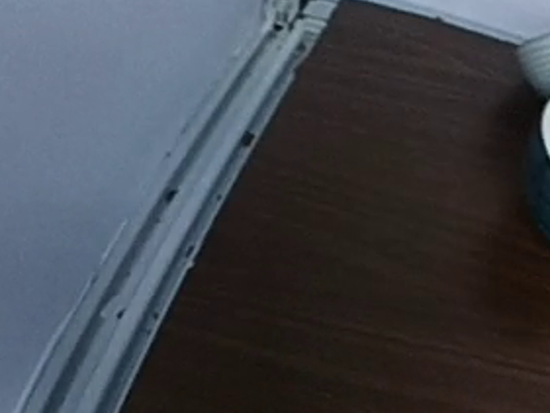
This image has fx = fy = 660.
Prompt: How far apart, point to point, are the point at (276, 310) and the point at (40, 337) in cm?
Response: About 11.5 centimeters apart.

Prompt: How far apart, point to point, are the point at (521, 30) and the point at (157, 296) in cm?
Response: About 35.4 centimeters apart.

Prompt: How far apart, point to point, are the point at (179, 368) and the point at (357, 337) in cm?
Response: About 8.3 centimeters apart.

